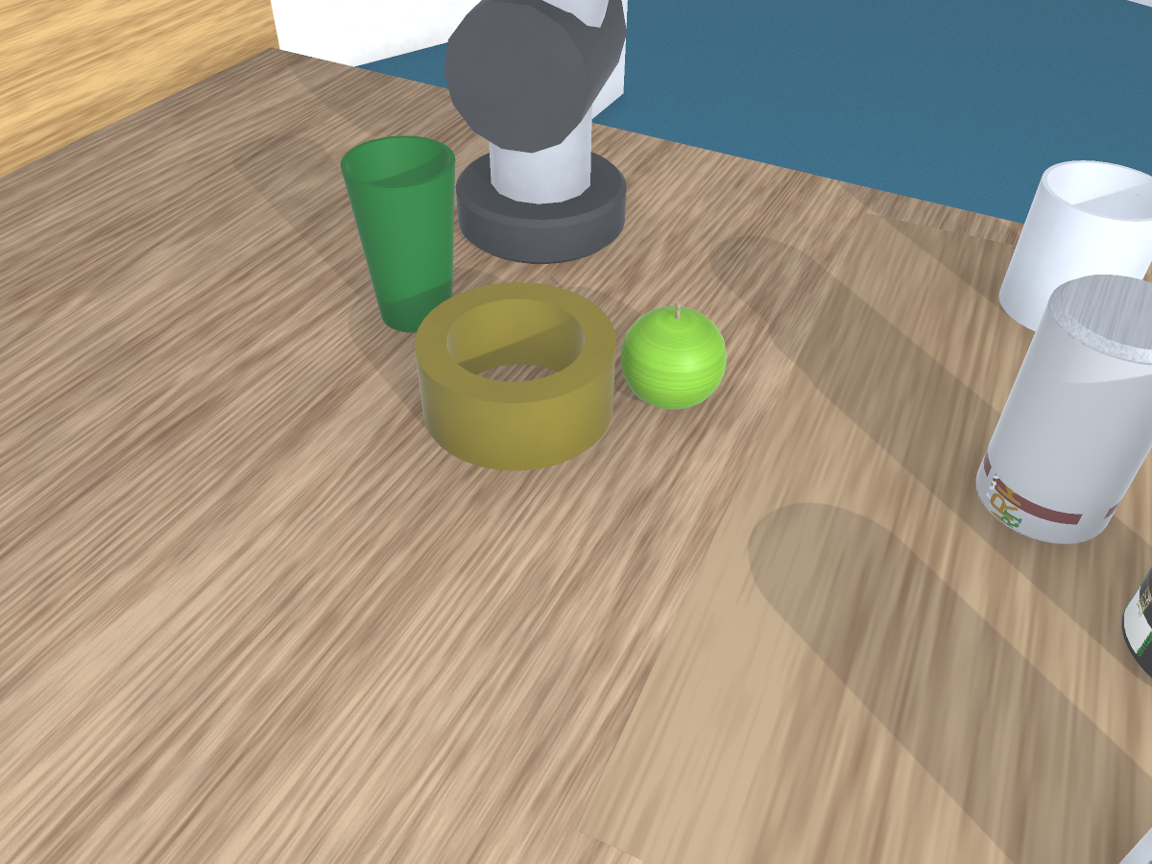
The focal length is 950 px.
### Is the can at pixel (x=1075, y=414) less than 83 centimeters from the camera?
Yes

### Compute the depth of the cup at pixel (x=404, y=223) in camera coordinates.
Approximately 54.6 centimeters

### How far is pixel (x=1010, y=251) from me, looking through this camera?
Approximately 68.7 centimeters

### From this vantage point, how far off is pixel (x=562, y=360)?
Approximately 57.0 centimeters

### What depth would a depth sensor at the camera report for pixel (x=1087, y=171)?
Approximately 60.8 centimeters

### How far off is the can at pixel (x=1075, y=414) from the cup at pixel (x=404, y=223)?
Approximately 36.1 centimeters

